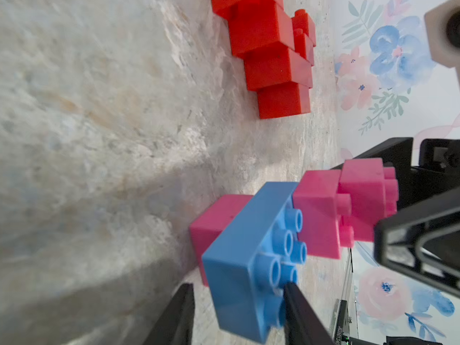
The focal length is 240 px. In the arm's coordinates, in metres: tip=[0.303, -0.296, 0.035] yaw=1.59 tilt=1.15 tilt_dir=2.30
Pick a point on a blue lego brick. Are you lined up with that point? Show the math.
Blue lego brick: at (245, 271)
Where the gripper would land if it went straight down: (191, 280)
Offset right in the picture ≈ -0.019 m, ignoring height (the point only appears right of the landing spot because of the viewpoint)
Offset up in the picture ≈ 0.013 m
Picture right, in the arm's axes = (cos(yaw), sin(yaw)) = (cos(1.59), sin(1.59)) = (-0.019, 1.000)
Picture up, in the arm's axes = (-sin(yaw), cos(yaw)) = (-1.000, -0.019)
Move = offset right * picture right + offset up * picture up = -0.019 * (-0.019, 1.000) + 0.013 * (-1.000, -0.019) = (-0.013, -0.019) m
Target = tip + move = (0.303, -0.296) + (-0.013, -0.019) = (0.290, -0.315) m
Length of the move = sqrt((-0.013)^2 + (-0.019)^2) = 0.023 m
Lined up (within 0.02 m)? 0.023 >= 0.02, so no
